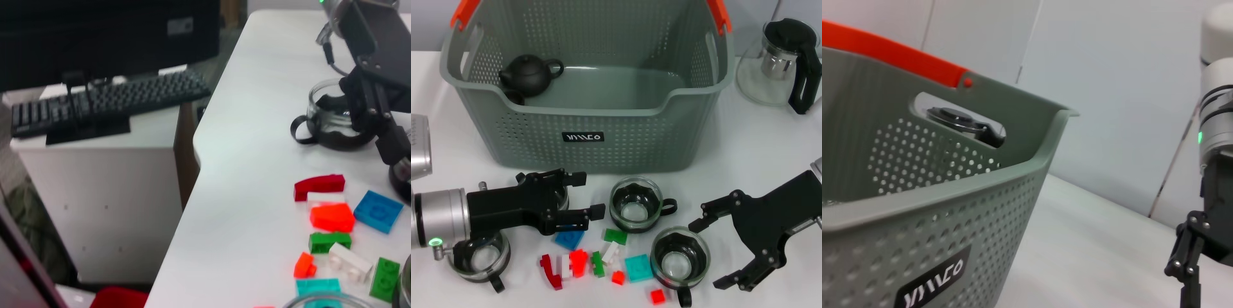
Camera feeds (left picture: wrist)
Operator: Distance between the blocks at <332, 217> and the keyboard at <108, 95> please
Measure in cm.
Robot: 66.7 centimetres
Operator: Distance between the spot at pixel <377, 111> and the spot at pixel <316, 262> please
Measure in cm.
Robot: 12.9 centimetres
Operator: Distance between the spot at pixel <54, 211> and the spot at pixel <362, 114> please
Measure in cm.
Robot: 80.2 centimetres
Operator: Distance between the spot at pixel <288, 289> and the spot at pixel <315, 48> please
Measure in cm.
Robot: 40.9 centimetres
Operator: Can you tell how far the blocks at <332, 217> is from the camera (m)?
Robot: 0.331 metres
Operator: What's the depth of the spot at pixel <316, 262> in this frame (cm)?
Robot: 31.4 centimetres
